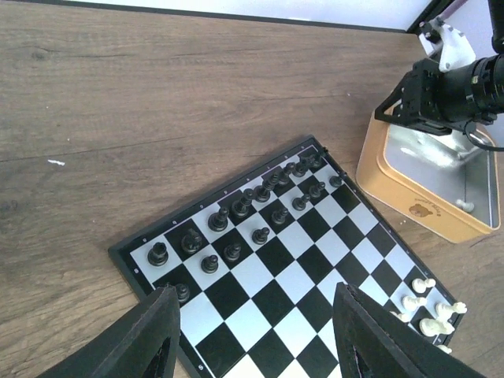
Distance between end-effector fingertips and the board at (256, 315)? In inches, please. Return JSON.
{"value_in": 7.8}
